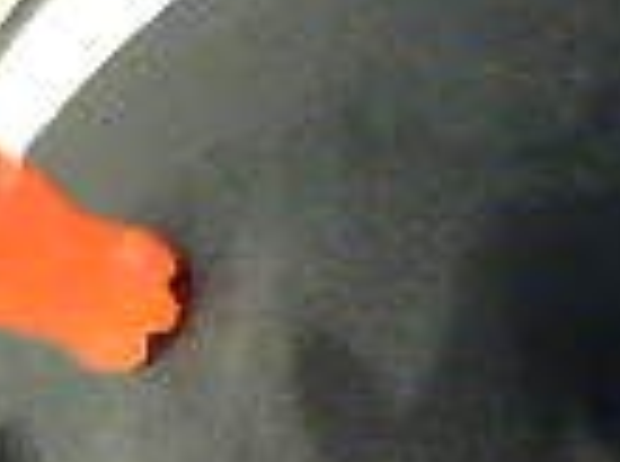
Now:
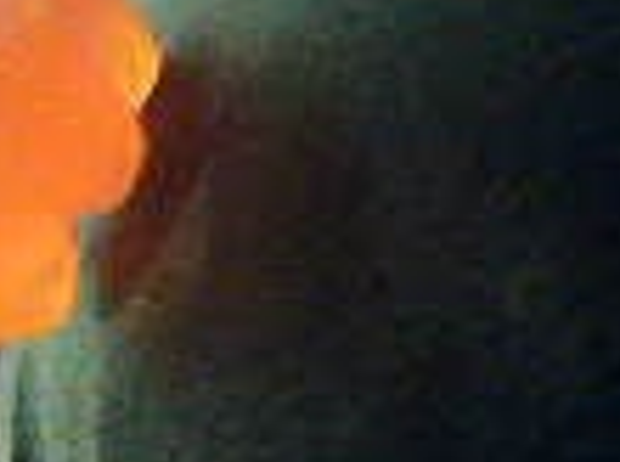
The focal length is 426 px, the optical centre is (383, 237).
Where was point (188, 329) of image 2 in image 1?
[137, 431]
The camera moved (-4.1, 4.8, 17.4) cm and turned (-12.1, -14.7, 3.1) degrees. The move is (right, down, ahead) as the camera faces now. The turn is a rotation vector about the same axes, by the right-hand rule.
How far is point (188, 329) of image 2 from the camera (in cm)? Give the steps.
Same point in image 1: (137, 431)
Lens distortion: too large to triangulate
Depth ~ 5.3 cm
